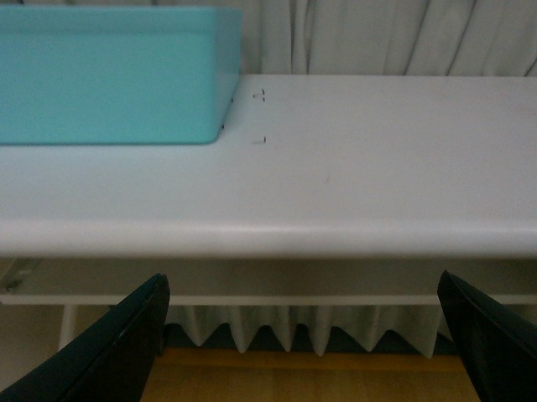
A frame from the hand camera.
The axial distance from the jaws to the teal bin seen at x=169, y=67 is 23.6 cm.
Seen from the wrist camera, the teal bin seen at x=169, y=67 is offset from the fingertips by 9.5 cm left.
